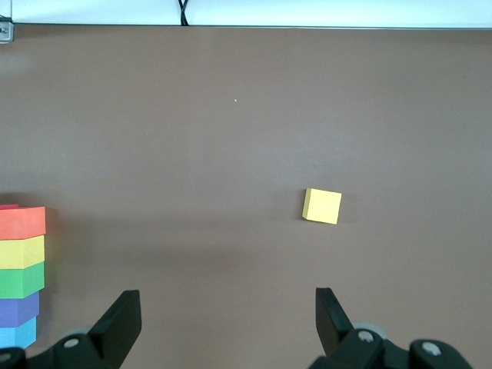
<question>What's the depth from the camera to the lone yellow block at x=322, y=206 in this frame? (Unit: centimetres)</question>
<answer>roughly 58.7 cm</answer>
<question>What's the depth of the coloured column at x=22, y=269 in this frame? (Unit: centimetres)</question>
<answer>roughly 60.4 cm</answer>
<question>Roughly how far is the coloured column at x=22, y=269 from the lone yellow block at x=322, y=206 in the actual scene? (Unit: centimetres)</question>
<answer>roughly 62.3 cm</answer>
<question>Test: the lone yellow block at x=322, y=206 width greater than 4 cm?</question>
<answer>yes</answer>
